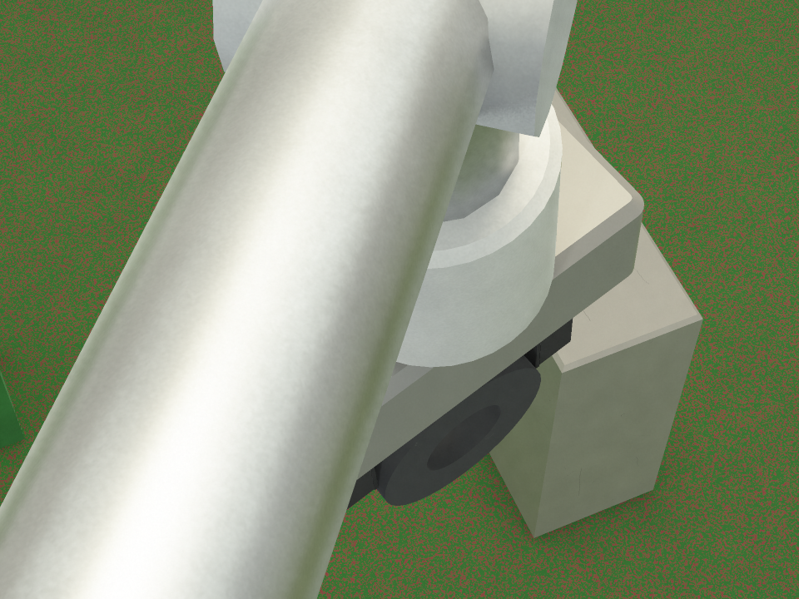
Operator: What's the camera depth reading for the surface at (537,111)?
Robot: 32.3cm.
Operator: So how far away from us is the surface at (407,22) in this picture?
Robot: 28.9cm.
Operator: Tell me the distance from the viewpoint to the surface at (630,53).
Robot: 198.3cm.
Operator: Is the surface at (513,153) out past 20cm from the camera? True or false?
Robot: True.
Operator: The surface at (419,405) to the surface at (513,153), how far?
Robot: 10.0cm.
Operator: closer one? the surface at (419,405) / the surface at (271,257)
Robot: The surface at (271,257).
